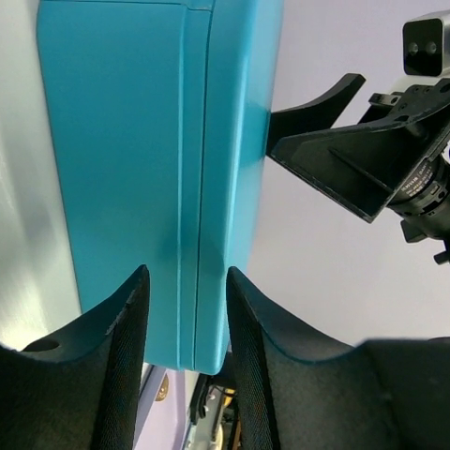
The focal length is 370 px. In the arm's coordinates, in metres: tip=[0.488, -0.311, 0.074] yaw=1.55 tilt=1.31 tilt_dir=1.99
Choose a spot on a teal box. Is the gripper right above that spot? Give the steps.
Teal box: pixel (159, 84)
Going straight down, the gripper lands at: (186, 272)
Offset right in the picture ≈ -0.005 m
Offset up in the picture ≈ 0.072 m
Picture right, in the arm's axes = (cos(yaw), sin(yaw)) = (cos(1.55), sin(1.55)) = (0.021, 1.000)
Picture up, in the arm's axes = (-sin(yaw), cos(yaw)) = (-1.000, 0.021)
Move = offset right × picture right + offset up × picture up = -0.005 × (0.021, 1.000) + 0.072 × (-1.000, 0.021) = (-0.072, -0.003) m
Target = tip + move = (0.488, -0.311) + (-0.072, -0.003) = (0.416, -0.314) m
Distance to move = √((-0.072)² + (-0.003)²) = 0.072 m
Lined up (within 0.02 m)? 0.072 ≥ 0.02, so no
